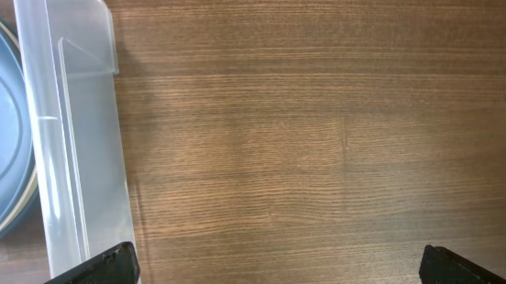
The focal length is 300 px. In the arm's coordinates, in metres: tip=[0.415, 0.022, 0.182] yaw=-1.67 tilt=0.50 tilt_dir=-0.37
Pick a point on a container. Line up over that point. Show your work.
Container: at (64, 18)
Going straight down, the gripper lands at: (258, 195)
Gap right in the picture: about -0.117 m
Gap up in the picture: about 0.111 m
Picture right, in the arm's axes = (cos(yaw), sin(yaw)) = (cos(-1.67), sin(-1.67)) = (-0.099, -0.995)
Picture up, in the arm's axes = (-sin(yaw), cos(yaw)) = (0.995, -0.099)
Move = gap right * picture right + gap up * picture up = -0.117 * (-0.099, -0.995) + 0.111 * (0.995, -0.099) = (0.122, 0.105) m
Target = tip + move = (0.415, 0.022) + (0.122, 0.105) = (0.537, 0.127) m
Distance to move = sqrt(0.122^2 + 0.105^2) = 0.161 m
Lined up already (within 0.02 m)? 0.161 >= 0.02, so no
